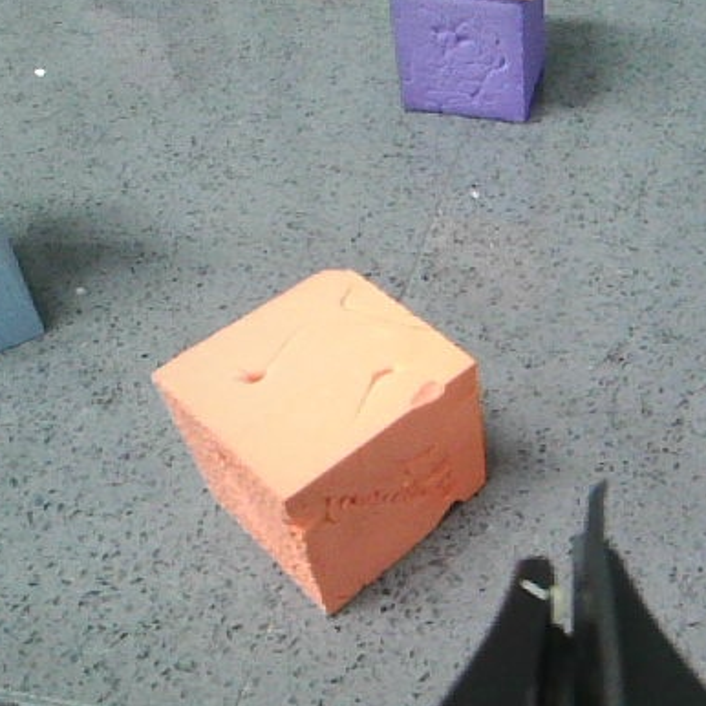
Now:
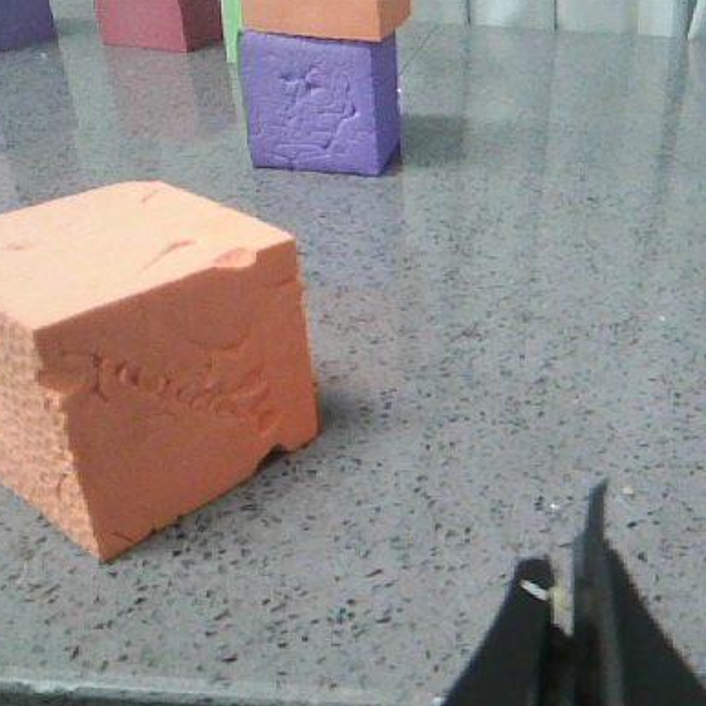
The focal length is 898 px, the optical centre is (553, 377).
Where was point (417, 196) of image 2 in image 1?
[562, 155]
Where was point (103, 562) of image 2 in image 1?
[329, 616]
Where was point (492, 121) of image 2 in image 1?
[637, 28]
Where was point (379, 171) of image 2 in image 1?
[525, 117]
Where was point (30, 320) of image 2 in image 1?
[279, 489]
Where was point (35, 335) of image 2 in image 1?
[284, 503]
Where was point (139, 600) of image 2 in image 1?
[361, 657]
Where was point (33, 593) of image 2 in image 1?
[281, 644]
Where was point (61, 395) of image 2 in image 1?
[302, 531]
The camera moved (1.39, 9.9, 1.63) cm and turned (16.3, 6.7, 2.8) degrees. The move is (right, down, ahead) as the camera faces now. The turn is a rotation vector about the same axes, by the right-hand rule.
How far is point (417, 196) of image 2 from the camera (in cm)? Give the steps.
Same point in image 1: (562, 155)
Lens distortion: small
Corrected for the turn = (562, 155) rotated by (-16.3, -6.7, -2.8) degrees = (453, 417)
Disparity in y = 417 - 196 = 221 px
Pixels from centre = 417 - 377 = 40 px
Depth = (focal length · move down - pixels from centre · move ahead) / disparity = (898 · 9.9 - 40 · 1.63) / 221 = (8890.2 - 65.2) / 221 = 8825 / 221 = 39.9 cm
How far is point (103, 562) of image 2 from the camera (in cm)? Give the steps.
Same point in image 1: (329, 616)
Lens distortion: small
Corrected for the turn = (329, 616) rotated by (-16.3, -6.7, -2.8) degrees = (195, 954)
Disparity in y = 954 - 562 = 392 px
Pixels from centre = 954 - 377 = 577 px
Depth = (focal length · move down - pixels from centre · move ahead) / disparity = (898 · 9.9 - 577 · 1.63) / 392 = (8890.2 - 940.51) / 392 = 7949.69 / 392 = 20.3 cm
